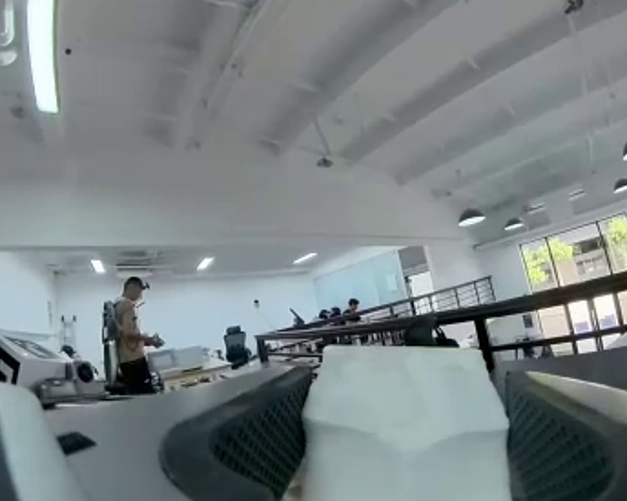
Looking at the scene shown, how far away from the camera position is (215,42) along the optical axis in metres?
2.26

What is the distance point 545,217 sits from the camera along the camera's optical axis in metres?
5.26

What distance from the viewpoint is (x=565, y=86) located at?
9.194 feet

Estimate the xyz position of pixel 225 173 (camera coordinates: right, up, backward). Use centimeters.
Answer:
(-129.1, 106.6, -404.3)

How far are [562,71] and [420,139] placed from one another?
8.942ft

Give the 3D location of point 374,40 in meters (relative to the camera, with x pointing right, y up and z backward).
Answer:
(0.509, 2.277, -2.533)

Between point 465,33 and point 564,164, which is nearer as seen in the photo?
point 465,33

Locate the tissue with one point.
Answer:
(398,478)

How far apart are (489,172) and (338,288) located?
4.56 metres

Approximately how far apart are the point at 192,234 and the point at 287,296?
3.76m

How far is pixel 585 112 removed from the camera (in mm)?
3054

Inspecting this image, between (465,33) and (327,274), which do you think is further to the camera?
(327,274)

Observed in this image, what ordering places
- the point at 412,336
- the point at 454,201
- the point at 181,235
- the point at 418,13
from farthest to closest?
the point at 454,201
the point at 181,235
the point at 418,13
the point at 412,336

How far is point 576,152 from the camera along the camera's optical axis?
13.803 feet

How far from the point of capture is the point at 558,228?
5.04 metres

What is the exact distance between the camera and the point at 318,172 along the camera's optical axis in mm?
4865

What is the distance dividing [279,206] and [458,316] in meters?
3.50

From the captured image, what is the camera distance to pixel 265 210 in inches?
167.83
